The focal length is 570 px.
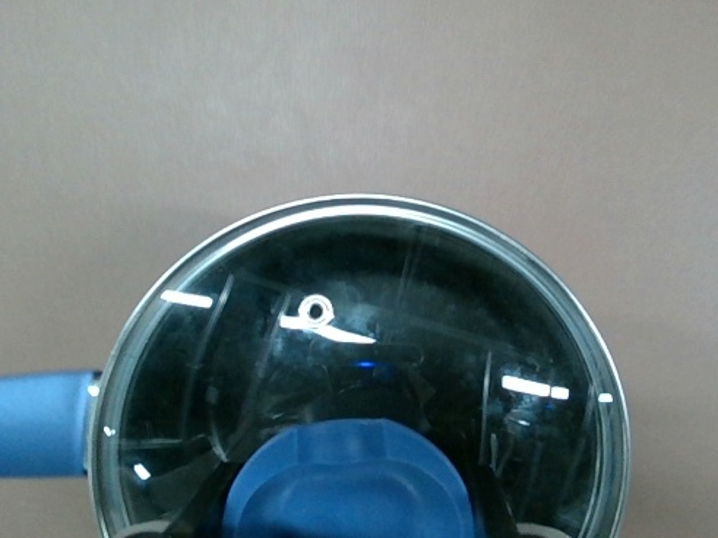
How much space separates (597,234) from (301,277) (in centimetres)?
16.7

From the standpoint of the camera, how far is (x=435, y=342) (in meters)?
0.17

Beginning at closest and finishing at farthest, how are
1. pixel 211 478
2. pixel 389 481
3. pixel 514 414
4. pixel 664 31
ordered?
pixel 389 481
pixel 211 478
pixel 514 414
pixel 664 31

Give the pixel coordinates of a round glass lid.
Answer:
(356, 341)

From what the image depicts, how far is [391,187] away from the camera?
0.892 ft

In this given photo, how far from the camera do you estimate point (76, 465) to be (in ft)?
0.68

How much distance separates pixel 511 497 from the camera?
0.17 metres

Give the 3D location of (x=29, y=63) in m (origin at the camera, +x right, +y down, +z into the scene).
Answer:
(-0.154, -0.096, 0.273)

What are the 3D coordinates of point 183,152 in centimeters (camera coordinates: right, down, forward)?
(-8.3, -5.5, 27.3)

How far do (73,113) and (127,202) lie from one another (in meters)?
0.05

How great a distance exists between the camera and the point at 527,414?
6.61 inches

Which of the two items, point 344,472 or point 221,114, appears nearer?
point 344,472

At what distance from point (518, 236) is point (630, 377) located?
0.300ft

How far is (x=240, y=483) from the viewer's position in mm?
127

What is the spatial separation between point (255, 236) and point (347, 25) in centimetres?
14.6

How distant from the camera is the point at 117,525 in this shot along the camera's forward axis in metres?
0.17

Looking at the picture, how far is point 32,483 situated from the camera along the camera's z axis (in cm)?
28.4

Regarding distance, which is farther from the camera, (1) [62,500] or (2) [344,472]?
(1) [62,500]
